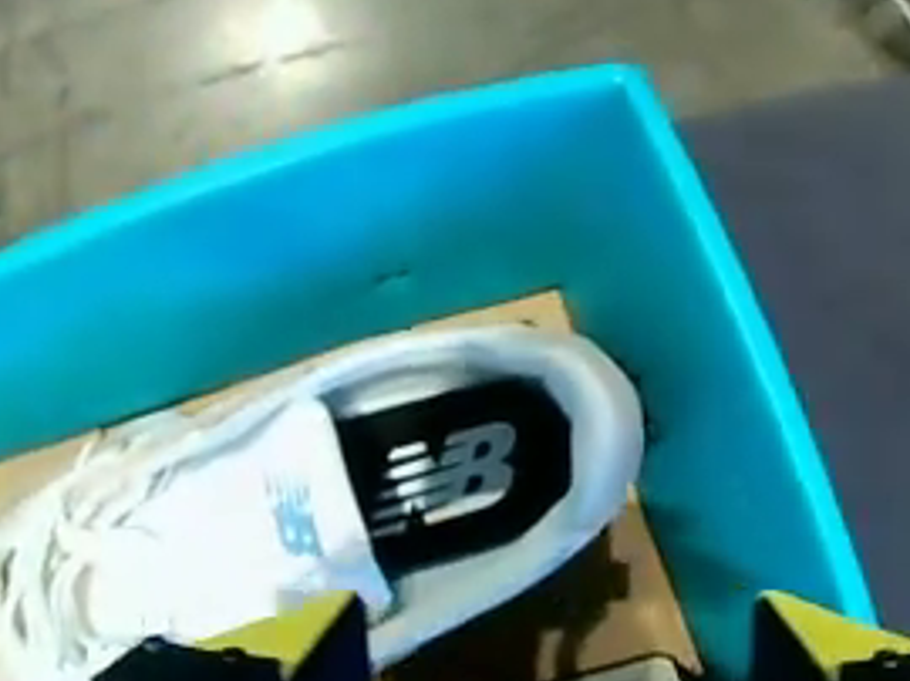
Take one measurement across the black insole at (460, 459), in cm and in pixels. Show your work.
Physical span ≈ 4.3 cm
Endpoints: (443, 394), (485, 547)
Apparent span = sqrt((485 - 443)^2 + (547 - 394)^2) = 159 px
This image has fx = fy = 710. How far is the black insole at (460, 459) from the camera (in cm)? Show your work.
Depth = focal length * physical span / apparent span = 710 * 4.3 / 159 = 19.2 cm
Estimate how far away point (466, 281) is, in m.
0.270
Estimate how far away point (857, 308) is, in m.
0.350
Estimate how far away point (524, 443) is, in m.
0.185
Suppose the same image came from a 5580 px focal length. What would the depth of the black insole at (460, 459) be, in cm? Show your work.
Depth = focal length * physical span / apparent span = 5580 * 4.3 / 159 = 150.9 cm
